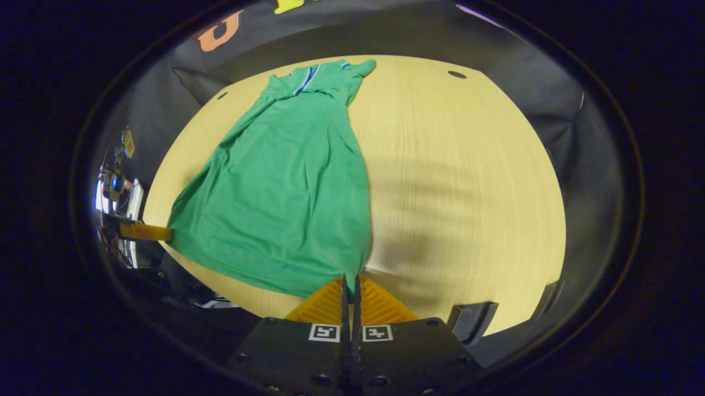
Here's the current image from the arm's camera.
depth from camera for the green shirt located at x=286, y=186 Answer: 0.208m
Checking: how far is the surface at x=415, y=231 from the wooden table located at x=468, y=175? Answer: 0.110m
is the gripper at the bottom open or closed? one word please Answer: closed
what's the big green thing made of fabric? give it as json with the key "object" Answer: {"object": "shirt"}
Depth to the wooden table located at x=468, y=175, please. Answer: 0.187m
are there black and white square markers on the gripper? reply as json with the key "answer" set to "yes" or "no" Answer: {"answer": "yes"}
